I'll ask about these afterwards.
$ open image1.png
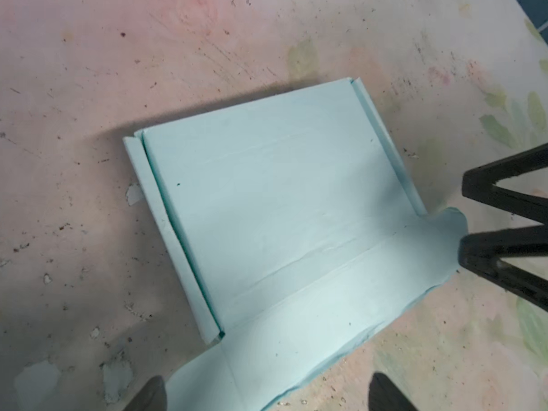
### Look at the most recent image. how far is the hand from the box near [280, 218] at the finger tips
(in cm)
8.6 cm.

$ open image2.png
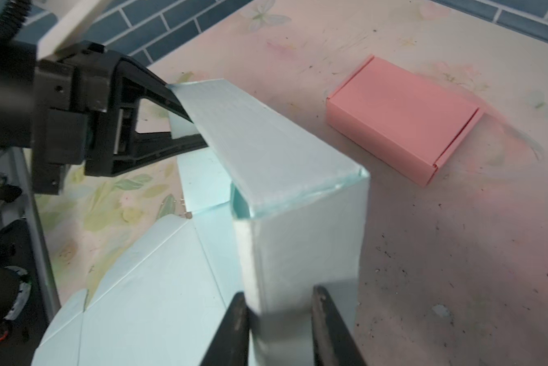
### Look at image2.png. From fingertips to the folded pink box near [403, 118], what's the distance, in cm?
29.2 cm.

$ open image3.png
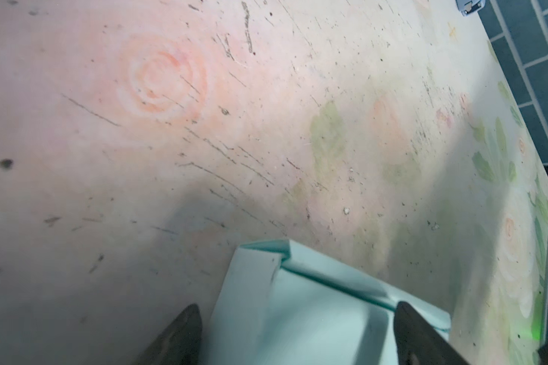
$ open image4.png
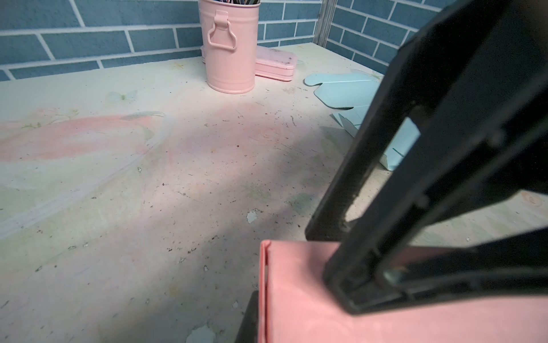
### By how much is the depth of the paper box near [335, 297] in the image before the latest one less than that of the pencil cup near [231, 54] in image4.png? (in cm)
22.3 cm.

